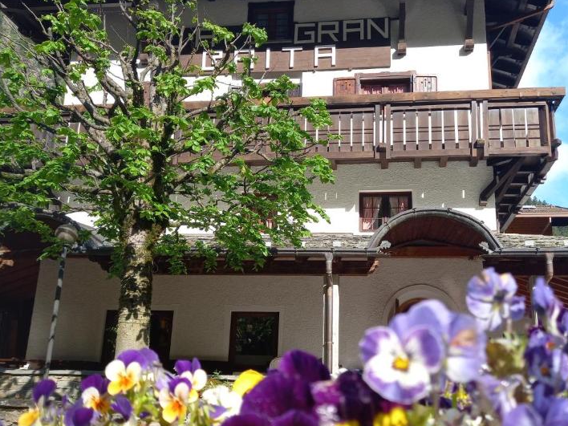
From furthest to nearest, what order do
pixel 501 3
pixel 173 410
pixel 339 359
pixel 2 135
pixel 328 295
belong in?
pixel 501 3, pixel 339 359, pixel 328 295, pixel 2 135, pixel 173 410

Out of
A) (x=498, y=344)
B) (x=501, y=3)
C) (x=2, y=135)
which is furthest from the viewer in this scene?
(x=501, y=3)

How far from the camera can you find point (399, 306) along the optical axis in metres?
11.4

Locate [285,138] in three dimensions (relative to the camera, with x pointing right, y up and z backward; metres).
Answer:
(0.02, 1.05, -8.06)

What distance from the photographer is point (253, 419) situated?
0.91 m

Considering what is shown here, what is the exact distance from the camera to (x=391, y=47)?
13.7m

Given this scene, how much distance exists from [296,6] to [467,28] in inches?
166

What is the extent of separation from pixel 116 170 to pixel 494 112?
7595mm

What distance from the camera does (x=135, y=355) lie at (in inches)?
57.7

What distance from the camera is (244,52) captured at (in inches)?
542

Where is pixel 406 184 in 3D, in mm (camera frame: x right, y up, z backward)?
(2656, 624, -12220)

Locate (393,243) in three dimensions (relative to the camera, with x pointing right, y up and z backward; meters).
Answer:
(1.96, -0.55, -10.08)

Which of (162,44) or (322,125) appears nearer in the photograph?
(322,125)

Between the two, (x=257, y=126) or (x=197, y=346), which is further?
(x=197, y=346)

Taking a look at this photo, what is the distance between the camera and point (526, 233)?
63.2 ft

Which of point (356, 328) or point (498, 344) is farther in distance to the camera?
point (356, 328)

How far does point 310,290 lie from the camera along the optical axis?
39.2 ft

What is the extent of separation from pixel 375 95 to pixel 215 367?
656 centimetres

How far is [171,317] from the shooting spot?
1241cm

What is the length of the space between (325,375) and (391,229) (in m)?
8.42

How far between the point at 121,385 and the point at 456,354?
92cm

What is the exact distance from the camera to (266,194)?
862 centimetres

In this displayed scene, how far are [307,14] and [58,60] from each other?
739 cm
